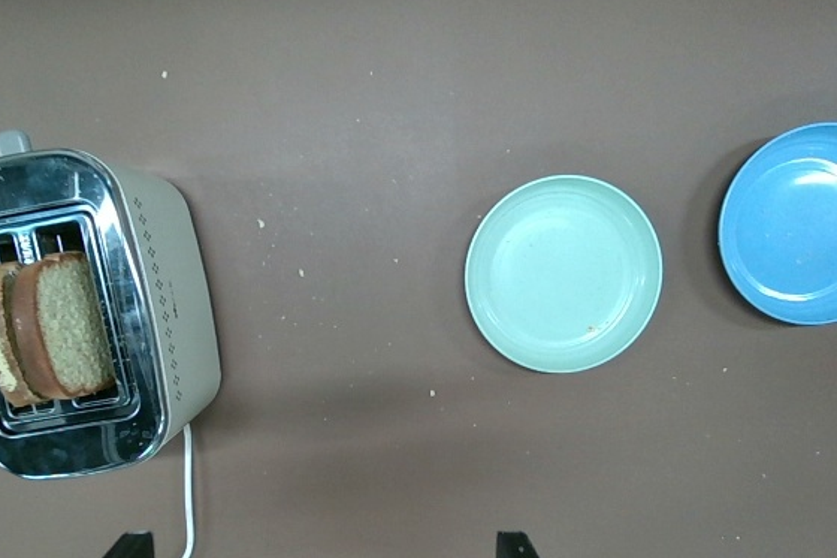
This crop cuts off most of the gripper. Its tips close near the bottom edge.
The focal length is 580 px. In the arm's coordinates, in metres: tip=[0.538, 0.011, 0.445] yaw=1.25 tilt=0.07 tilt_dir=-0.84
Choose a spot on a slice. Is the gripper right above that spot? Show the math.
Slice: pixel (62, 340)
Spot straight below the gripper: (369, 318)
Offset right in the image ≈ -0.213 m
Offset up in the image ≈ 0.018 m, after correcting for the viewing angle (in raw pixels, the point is below the landing spot)
Image right, in the arm's axes = (cos(yaw), sin(yaw)) = (cos(1.25), sin(1.25)) = (0.315, 0.949)
Image up, in the arm's axes = (-sin(yaw), cos(yaw)) = (-0.949, 0.315)
Move = offset right × image right + offset up × image up = -0.213 × (0.315, 0.949) + 0.018 × (-0.949, 0.315) = (-0.084, -0.196) m
Goal = tip + move = (0.538, 0.011) + (-0.084, -0.196) = (0.454, -0.185) m
Length of the move = √((-0.084)² + (-0.196)²) = 0.213 m
Lined up (within 0.02 m)? 0.213 ≥ 0.02, so no
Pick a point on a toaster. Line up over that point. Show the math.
Toaster: pixel (24, 205)
Spot straight below the gripper: (369, 318)
Offset right in the image ≈ -0.248 m
Offset up in the image ≈ 0.115 m
Image right, in the arm's axes = (cos(yaw), sin(yaw)) = (cos(1.25), sin(1.25)) = (0.315, 0.949)
Image up, in the arm's axes = (-sin(yaw), cos(yaw)) = (-0.949, 0.315)
Move = offset right × image right + offset up × image up = -0.248 × (0.315, 0.949) + 0.115 × (-0.949, 0.315) = (-0.187, -0.199) m
Goal = tip + move = (0.538, 0.011) + (-0.187, -0.199) = (0.351, -0.188) m
Length of the move = √((-0.187)² + (-0.199)²) = 0.273 m
Lined up to begin with (within 0.02 m)? 0.273 ≥ 0.02, so no
